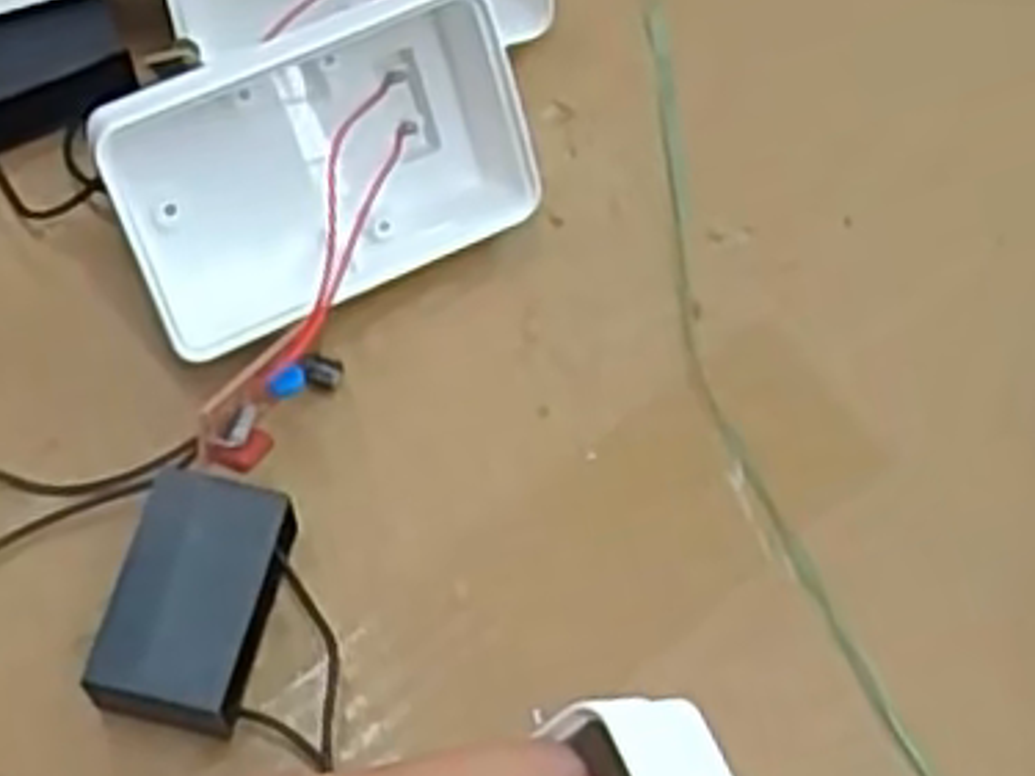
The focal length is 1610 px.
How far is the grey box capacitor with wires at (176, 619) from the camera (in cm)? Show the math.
Edges: (229, 476), (151, 722)
True size ≈ 5.2 cm
Apparent size = √((229 − 151)² + (722 − 476)²) = 258 px
Distance = focal length × true size / apparent size = 1610 × 5.2 / 258 = 32.4 cm
